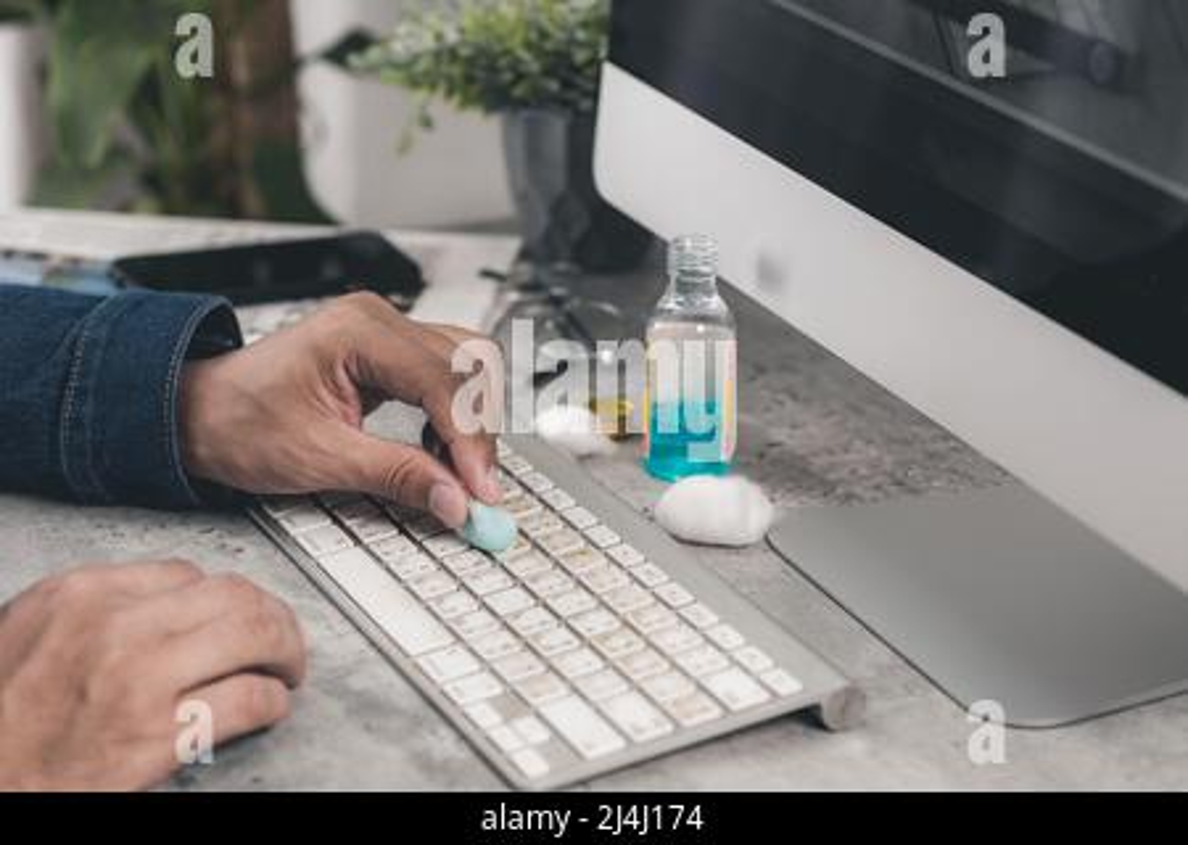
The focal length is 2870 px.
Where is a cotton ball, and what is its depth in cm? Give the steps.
Pixel: (716, 510)
Edge pixels: (656, 508), (774, 513)
Size in pixels = √((774 − 656)² + (513 − 508)²) = 118 px
Physical size ≈ 4.9 cm
Distance from the camera = focal length × physical size ÷ size in pixels = 2870 × 4.9 ÷ 118 = 119.2 cm
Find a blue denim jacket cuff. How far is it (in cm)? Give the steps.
Pixel: (138, 397)
Edge pixels: (109, 503), (165, 297)
Size in pixels = √((165 − 109)² + (503 − 297)²) = 213 px
Physical size ≈ 9.0 cm
Distance from the camera = focal length × physical size ÷ size in pixels = 2870 × 9.0 ÷ 213 = 121.3 cm
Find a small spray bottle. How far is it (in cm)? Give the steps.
Pixel: (690, 368)
Edge pixels: (687, 476), (695, 236)
Size in pixels = √((695 − 687)² + (476 − 236)²) = 240 px
Physical size ≈ 10.5 cm
Distance from the camera = focal length × physical size ÷ size in pixels = 2870 × 10.5 ÷ 240 = 125.6 cm
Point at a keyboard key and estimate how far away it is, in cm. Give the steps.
Pixel: (386, 603)
Edge pixels: (333, 555), (439, 648)
Size in pixels = √((439 − 333)² + (648 − 555)²) = 141 px
Physical size ≈ 5.4 cm
Distance from the camera = focal length × physical size ÷ size in pixels = 2870 × 5.4 ÷ 141 = 109.9 cm
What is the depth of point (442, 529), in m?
1.166
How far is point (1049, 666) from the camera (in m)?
1.095
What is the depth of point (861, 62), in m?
1.180
